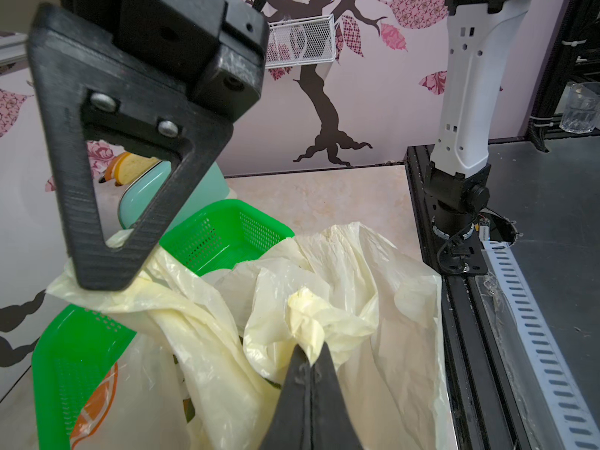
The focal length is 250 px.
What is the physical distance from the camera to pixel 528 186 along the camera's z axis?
517 mm

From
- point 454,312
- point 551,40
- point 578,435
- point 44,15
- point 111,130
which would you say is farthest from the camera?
point 551,40

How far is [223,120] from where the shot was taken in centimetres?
11.1

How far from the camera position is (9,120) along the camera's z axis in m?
0.488

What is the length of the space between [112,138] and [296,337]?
10.8cm

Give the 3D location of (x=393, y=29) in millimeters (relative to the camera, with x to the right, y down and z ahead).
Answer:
(213, -418, 552)

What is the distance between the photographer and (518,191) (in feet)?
1.688

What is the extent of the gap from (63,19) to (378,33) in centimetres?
65.1

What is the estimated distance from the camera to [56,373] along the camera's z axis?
0.367 meters

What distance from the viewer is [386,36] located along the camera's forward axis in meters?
0.562

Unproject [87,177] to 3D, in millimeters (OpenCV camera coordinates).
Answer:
(-74, -16, 90)

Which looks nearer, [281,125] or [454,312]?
[454,312]

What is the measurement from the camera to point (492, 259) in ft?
1.389

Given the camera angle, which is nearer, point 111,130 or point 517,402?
point 111,130

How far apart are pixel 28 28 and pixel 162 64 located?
2.22 inches

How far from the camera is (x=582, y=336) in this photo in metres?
0.324

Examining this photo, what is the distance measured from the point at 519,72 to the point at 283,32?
1.802 ft

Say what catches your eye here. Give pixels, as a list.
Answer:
- bag [380,272]
